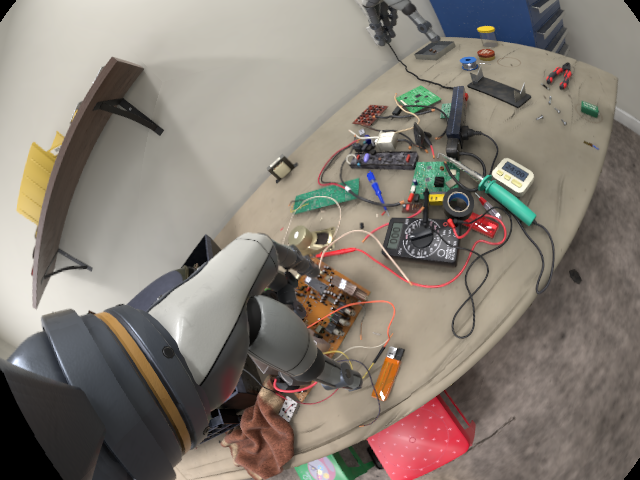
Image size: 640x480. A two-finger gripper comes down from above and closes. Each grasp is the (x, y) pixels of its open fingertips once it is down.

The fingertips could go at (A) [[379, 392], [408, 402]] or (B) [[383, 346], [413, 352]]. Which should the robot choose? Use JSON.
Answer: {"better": "B", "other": "finger_hits_object"}

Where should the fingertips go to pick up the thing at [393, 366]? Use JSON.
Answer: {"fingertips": [[376, 368], [404, 378]]}

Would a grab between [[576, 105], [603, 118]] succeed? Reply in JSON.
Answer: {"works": true}

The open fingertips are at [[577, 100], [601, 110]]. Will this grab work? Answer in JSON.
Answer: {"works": false, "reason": "misses"}

